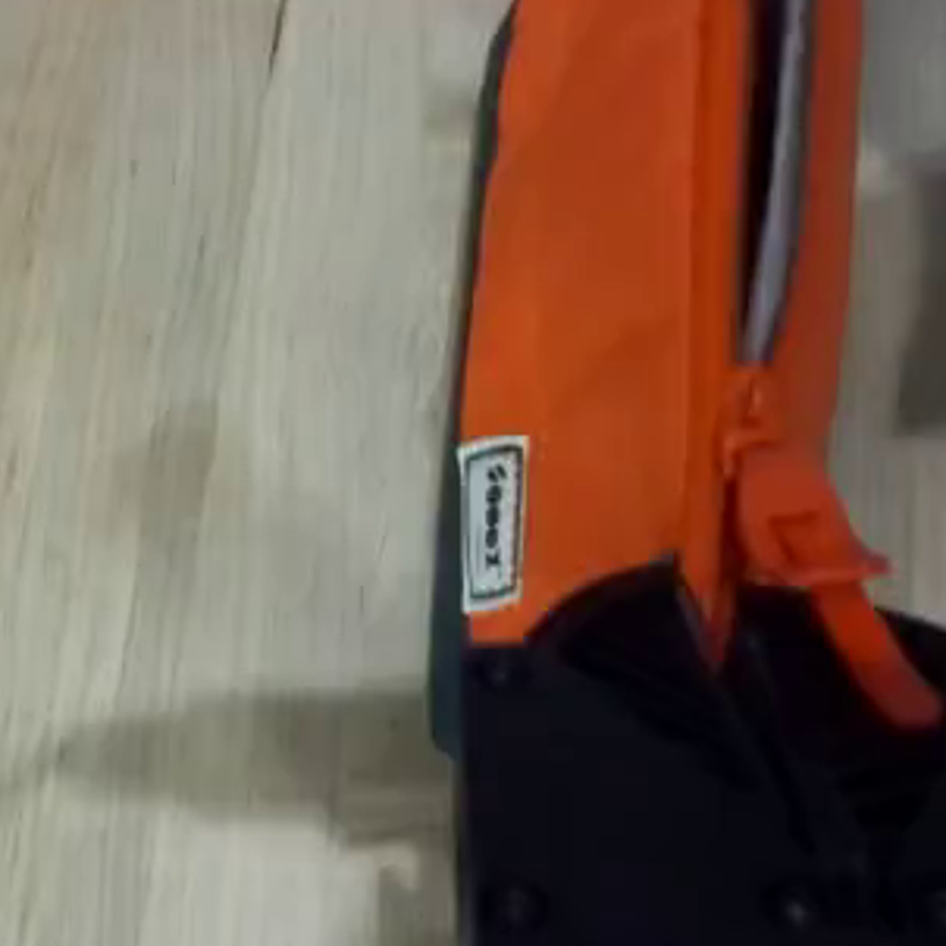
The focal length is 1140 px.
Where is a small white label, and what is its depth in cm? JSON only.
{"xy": [493, 458], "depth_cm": 22.2}
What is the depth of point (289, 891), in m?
0.28
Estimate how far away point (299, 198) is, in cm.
31.8
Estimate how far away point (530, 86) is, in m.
0.24
